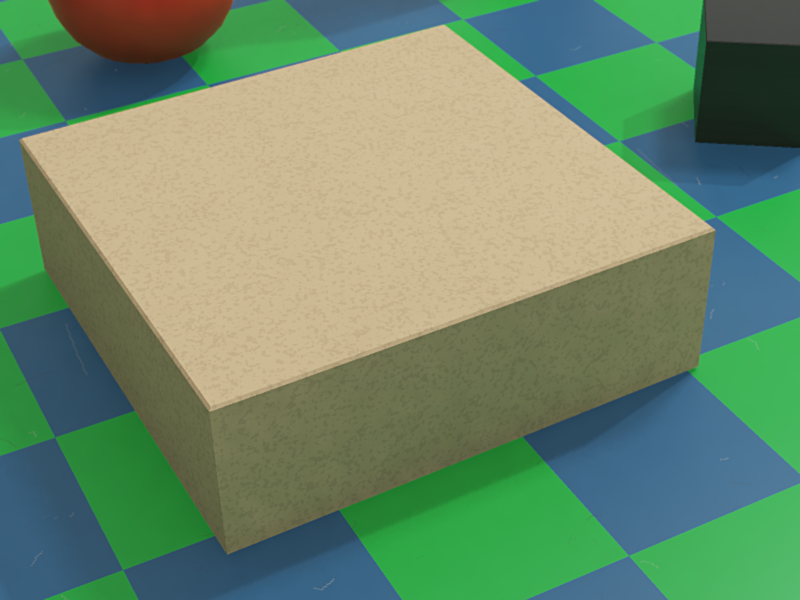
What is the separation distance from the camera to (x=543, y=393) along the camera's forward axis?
0.42 m

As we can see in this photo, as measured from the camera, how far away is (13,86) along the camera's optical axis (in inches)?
23.92

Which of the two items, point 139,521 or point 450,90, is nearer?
point 139,521

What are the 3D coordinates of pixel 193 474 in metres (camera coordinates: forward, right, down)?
(0.401, -0.055, 0.047)

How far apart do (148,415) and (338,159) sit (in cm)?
9.7

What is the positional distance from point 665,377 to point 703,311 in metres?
0.02

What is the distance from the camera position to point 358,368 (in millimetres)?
383

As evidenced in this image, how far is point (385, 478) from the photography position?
1.346 feet

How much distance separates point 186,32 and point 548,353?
9.72 inches

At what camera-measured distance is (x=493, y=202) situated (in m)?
0.44

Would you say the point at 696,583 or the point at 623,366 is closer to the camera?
the point at 696,583

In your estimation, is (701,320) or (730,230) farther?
(730,230)

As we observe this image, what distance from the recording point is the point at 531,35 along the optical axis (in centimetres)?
63.5

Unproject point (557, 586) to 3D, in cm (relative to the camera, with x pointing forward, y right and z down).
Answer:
(38.5, 4.0, 7.3)

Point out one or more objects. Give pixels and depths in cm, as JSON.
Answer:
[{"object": "box", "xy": [360, 273], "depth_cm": 41.0}]

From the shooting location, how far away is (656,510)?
1.333 feet

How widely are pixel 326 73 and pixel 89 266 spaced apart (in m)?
0.11

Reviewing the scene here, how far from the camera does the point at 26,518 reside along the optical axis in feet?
1.34
